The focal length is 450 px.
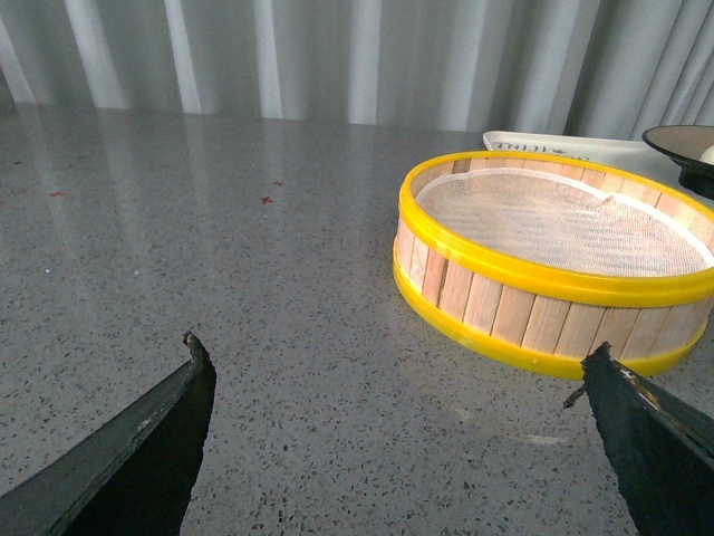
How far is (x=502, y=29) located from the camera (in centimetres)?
64.1

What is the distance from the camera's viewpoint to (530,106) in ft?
2.30

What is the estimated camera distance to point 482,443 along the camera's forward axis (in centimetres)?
21.2

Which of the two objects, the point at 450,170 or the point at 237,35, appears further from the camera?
the point at 237,35

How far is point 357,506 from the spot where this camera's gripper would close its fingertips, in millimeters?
110

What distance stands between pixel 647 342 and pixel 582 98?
0.60m

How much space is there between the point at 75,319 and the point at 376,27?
1.895 feet

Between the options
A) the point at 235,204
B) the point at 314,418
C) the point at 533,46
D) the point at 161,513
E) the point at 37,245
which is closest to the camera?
the point at 161,513

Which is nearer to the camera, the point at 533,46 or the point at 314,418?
the point at 314,418

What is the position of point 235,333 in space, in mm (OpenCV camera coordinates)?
(-74, 36, 273)

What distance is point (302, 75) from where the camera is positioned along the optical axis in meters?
0.71

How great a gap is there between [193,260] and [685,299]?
0.32 metres

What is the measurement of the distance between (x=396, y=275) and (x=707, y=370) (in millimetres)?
199

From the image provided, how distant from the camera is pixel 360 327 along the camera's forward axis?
0.28 meters

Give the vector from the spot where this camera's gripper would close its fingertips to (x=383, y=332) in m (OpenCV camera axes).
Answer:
(0.008, 0.015, 0.179)

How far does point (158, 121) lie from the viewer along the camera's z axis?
0.72m

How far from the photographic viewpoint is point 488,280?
0.799 ft

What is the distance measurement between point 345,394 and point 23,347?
0.618ft

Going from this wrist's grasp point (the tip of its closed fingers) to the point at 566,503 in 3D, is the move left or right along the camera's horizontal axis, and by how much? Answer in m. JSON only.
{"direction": "right", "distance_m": 0.080}

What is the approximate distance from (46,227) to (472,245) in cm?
36.2

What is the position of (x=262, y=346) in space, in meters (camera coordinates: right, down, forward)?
(-0.056, 0.043, 0.264)

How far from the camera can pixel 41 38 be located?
0.72 metres

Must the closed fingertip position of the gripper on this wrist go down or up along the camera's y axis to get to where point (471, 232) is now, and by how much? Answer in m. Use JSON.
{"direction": "up", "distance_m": 0.053}

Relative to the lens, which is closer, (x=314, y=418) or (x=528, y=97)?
(x=314, y=418)

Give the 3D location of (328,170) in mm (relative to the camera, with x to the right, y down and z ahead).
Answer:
(-34, -125, 536)

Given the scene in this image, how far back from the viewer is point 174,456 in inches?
3.17

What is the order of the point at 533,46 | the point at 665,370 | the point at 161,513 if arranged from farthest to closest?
the point at 533,46 → the point at 665,370 → the point at 161,513
